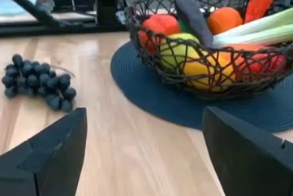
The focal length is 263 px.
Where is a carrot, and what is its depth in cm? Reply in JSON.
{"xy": [257, 1], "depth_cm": 49.2}
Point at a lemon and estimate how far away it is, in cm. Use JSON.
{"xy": [203, 70], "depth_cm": 35.6}
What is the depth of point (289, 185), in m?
0.059
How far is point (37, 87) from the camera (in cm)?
41.3
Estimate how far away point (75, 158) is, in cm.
8.6
